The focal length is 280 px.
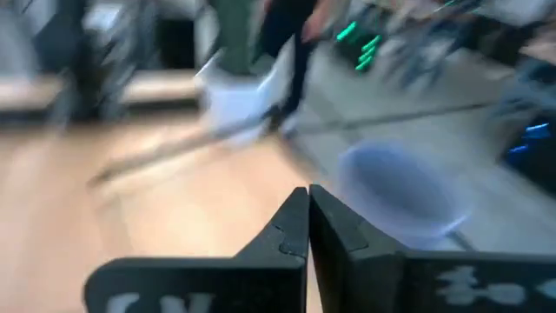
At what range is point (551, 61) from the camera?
2.186m

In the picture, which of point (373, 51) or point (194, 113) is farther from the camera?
point (373, 51)

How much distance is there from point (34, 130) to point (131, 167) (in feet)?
0.725

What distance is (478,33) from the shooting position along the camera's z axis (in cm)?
398.0

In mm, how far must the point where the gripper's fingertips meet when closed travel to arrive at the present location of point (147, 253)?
349

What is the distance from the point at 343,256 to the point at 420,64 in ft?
13.808

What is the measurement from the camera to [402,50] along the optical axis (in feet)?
12.349

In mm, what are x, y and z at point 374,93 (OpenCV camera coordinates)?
(1183, -767, 3397)

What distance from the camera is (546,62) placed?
7.728 feet

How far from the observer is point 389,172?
0.216 metres

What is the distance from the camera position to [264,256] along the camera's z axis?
58 mm

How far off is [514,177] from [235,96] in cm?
284.7

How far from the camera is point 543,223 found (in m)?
2.008

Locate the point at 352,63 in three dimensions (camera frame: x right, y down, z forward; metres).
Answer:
(1.057, -1.319, 3.948)

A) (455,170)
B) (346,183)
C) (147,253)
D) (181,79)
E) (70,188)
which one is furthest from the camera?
(455,170)

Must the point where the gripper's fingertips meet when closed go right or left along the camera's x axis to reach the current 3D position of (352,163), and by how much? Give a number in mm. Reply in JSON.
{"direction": "right", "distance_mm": 45}

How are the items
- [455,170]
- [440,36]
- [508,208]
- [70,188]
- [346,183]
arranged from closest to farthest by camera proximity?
[346,183] → [70,188] → [508,208] → [455,170] → [440,36]

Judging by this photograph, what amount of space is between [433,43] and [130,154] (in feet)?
12.983

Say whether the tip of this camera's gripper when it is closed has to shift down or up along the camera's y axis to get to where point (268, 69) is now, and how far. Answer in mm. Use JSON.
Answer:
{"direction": "up", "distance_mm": 200}

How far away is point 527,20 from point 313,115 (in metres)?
2.590

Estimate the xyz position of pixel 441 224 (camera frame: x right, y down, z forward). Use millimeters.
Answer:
(98, 40, 167)

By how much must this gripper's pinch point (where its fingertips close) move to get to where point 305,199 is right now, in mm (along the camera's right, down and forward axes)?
(-1, -5, -17)

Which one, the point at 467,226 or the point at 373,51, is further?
the point at 373,51

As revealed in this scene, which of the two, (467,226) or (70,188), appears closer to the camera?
(70,188)

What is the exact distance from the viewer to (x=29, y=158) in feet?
1.571

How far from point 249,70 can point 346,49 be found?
3883 millimetres

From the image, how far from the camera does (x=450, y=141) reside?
2.723 meters
